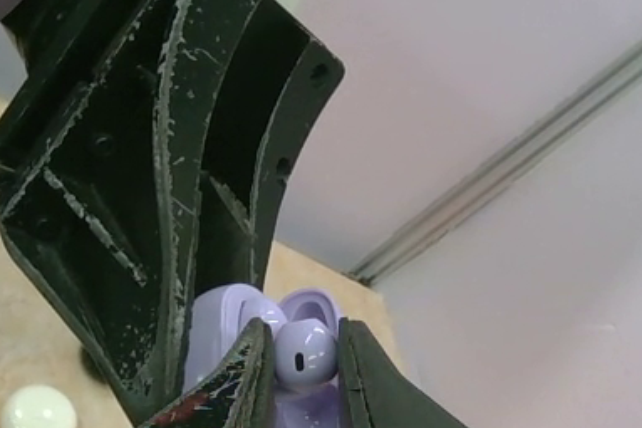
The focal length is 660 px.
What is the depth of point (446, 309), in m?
0.884
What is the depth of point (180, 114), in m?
0.170
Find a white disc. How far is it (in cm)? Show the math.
Pixel: (37, 422)
Endpoints: (0, 418), (76, 418)
Size in the image = 76 - 0 = 76 px
Real size: about 4.6 cm
Depth = focal length * real size / size in the image = 660 * 4.6 / 76 = 39.9 cm
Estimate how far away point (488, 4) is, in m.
0.720
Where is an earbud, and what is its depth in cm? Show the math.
Pixel: (305, 346)
Endpoints: (305, 319), (305, 391)
Size in the image = 391 - 319 = 72 px
Real size: about 1.5 cm
Depth = focal length * real size / size in the image = 660 * 1.5 / 72 = 13.8 cm
